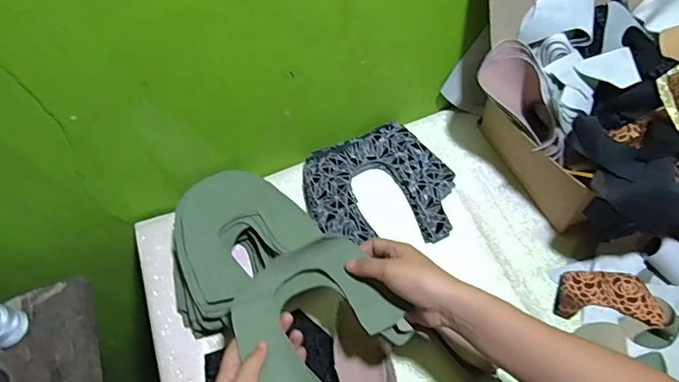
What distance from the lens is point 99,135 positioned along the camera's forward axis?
0.54 meters

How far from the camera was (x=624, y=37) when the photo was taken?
1.840 ft

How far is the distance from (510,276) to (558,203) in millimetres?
107

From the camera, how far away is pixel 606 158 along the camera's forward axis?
1.635 ft

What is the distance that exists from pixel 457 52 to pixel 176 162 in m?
0.39

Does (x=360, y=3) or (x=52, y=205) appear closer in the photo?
(x=360, y=3)

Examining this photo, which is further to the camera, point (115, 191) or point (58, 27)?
point (115, 191)

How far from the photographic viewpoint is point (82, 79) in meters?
0.48

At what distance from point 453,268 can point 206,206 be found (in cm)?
32.0

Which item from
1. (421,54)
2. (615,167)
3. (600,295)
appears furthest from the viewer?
(421,54)

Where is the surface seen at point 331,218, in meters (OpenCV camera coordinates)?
(-0.009, 0.036, 0.628)

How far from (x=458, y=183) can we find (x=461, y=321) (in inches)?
10.91

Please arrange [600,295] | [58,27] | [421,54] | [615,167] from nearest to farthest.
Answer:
1. [58,27]
2. [615,167]
3. [600,295]
4. [421,54]

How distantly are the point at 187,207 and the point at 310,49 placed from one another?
250 mm

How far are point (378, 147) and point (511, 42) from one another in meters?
0.22

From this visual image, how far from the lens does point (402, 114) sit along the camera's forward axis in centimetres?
68.7

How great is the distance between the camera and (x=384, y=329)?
44.9 cm

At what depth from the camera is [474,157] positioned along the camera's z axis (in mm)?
669

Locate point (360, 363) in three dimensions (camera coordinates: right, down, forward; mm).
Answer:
(25, 191, 528)

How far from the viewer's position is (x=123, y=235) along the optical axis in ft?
2.25

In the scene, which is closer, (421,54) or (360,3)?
(360,3)

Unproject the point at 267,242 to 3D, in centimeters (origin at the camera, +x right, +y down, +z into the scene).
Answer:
(-8.5, 6.2, 58.7)

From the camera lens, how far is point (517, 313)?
0.39 m
